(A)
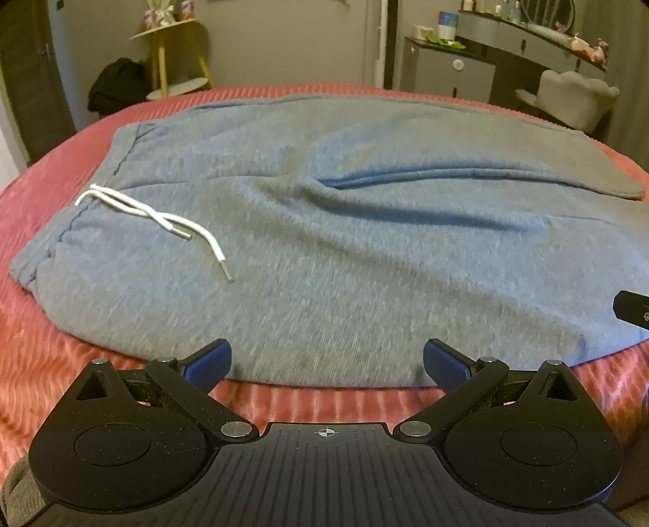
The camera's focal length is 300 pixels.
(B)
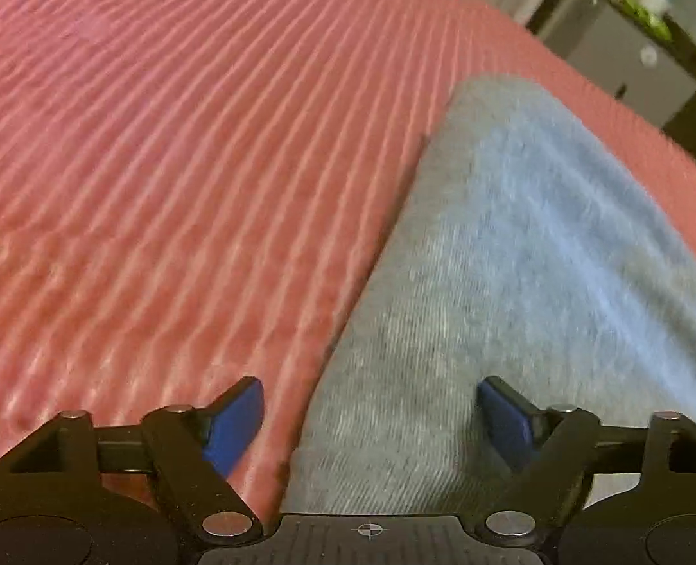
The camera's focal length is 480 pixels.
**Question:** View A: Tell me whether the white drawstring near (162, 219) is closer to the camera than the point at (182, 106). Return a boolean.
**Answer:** True

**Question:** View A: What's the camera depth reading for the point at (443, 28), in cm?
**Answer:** 118cm

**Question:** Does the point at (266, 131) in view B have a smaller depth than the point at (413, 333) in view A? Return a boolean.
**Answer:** False

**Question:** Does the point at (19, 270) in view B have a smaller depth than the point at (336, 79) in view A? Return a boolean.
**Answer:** True

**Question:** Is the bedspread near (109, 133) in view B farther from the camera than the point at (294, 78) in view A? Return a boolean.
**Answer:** False

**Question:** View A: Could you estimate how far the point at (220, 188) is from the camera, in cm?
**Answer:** 25cm

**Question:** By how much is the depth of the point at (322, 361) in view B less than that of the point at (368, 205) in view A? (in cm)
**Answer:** 3cm

